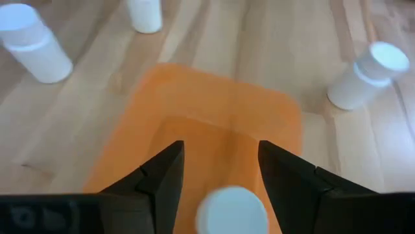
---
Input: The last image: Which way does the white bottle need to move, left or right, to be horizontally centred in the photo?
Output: Right
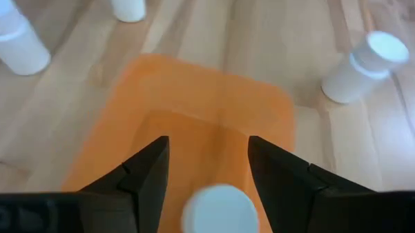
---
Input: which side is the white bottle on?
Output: Left
